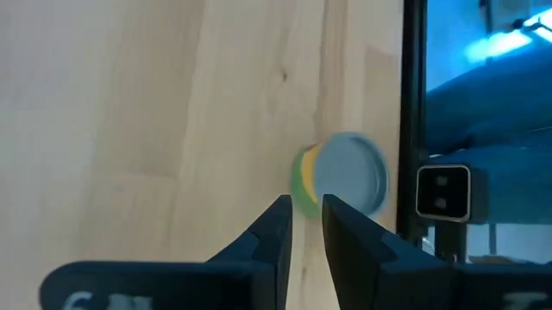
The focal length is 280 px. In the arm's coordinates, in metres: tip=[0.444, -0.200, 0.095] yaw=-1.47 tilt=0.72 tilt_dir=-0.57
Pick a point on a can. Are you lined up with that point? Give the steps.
Can: at (346, 176)
Spot straight below the gripper: (232, 209)
Offset right in the picture: about 0.070 m
Offset up in the picture: about 0.022 m
Picture right, in the arm's axes = (cos(yaw), sin(yaw)) = (cos(-1.47), sin(-1.47)) = (0.101, -0.995)
Picture up, in the arm's axes = (-sin(yaw), cos(yaw)) = (0.995, 0.101)
Move = offset right * picture right + offset up * picture up = 0.070 * (0.101, -0.995) + 0.022 * (0.995, 0.101) = (0.029, -0.067) m
New position = tip + move = (0.444, -0.200) + (0.029, -0.067) = (0.473, -0.267) m
Length of the move = sqrt(0.029^2 + (-0.067)^2) = 0.073 m
Lined up (within 0.02 m)? 0.073 >= 0.02, so no
